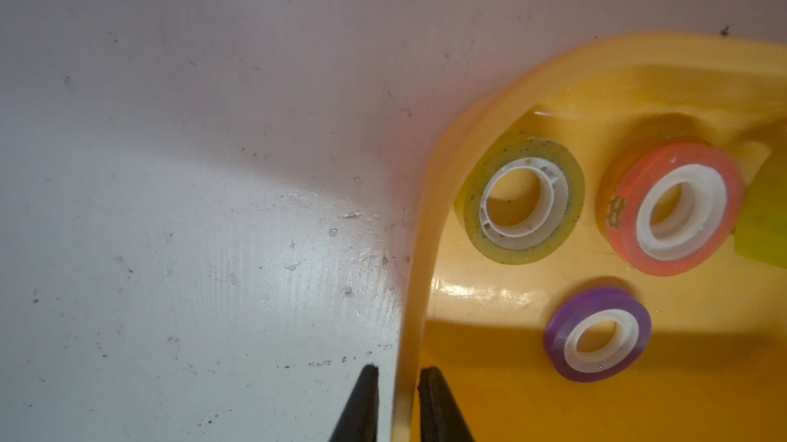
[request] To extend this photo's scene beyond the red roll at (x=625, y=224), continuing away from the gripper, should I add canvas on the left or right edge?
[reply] right
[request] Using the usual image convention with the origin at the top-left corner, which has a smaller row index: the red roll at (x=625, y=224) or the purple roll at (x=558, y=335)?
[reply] the red roll
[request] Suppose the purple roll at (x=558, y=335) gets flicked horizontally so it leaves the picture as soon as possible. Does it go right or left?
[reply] right
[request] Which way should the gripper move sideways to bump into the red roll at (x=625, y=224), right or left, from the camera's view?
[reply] right
